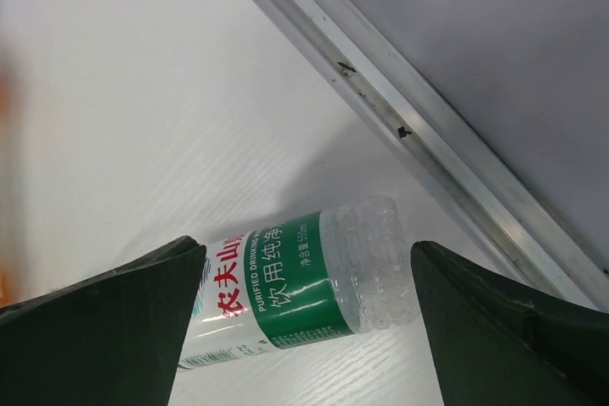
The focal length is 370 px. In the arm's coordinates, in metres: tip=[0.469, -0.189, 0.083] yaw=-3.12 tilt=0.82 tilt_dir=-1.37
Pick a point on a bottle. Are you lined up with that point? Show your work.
Bottle: at (308, 282)
Spot straight below the gripper: (310, 241)
Offset right in the picture: about 0.001 m
Offset up in the picture: about -0.017 m
Picture right, in the arm's axes = (cos(yaw), sin(yaw)) = (cos(-3.12), sin(-3.12)) = (-1.000, -0.022)
Picture up, in the arm's axes = (-sin(yaw), cos(yaw)) = (0.022, -1.000)
Move = offset right * picture right + offset up * picture up = 0.001 * (-1.000, -0.022) + (-0.017) * (0.022, -1.000) = (-0.001, 0.017) m
New position = tip + move = (0.469, -0.189) + (-0.001, 0.017) = (0.468, -0.172) m
Length of the move = sqrt((-0.001)^2 + 0.017^2) = 0.017 m
Lined up (within 0.02 m)? 0.017 < 0.02, so yes
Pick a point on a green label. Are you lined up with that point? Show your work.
Green label: at (298, 316)
Spot straight below the gripper: (310, 241)
Offset right in the picture: about -0.005 m
Offset up in the picture: about -0.033 m
Picture right, in the arm's axes = (cos(yaw), sin(yaw)) = (cos(-3.12), sin(-3.12)) = (-1.000, -0.022)
Picture up, in the arm's axes = (-sin(yaw), cos(yaw)) = (0.022, -1.000)
Move = offset right * picture right + offset up * picture up = -0.005 * (-1.000, -0.022) + (-0.033) * (0.022, -1.000) = (0.004, 0.033) m
New position = tip + move = (0.469, -0.189) + (0.004, 0.033) = (0.473, -0.156) m
Length of the move = sqrt(0.004^2 + 0.033^2) = 0.033 m
Lined up (within 0.02 m)? 0.033 >= 0.02, so no
